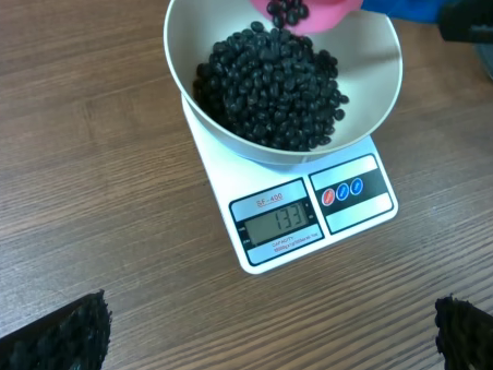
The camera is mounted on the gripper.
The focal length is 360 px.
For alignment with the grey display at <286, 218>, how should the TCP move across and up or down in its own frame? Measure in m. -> 0.004 metres right, then 0.078 metres down
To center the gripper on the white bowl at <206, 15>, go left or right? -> left
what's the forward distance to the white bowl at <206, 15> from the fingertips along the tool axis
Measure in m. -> around 0.234 metres
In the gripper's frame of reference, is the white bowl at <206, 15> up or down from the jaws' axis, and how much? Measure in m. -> 0.074 metres up
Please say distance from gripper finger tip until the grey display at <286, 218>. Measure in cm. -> around 20.0 centimetres
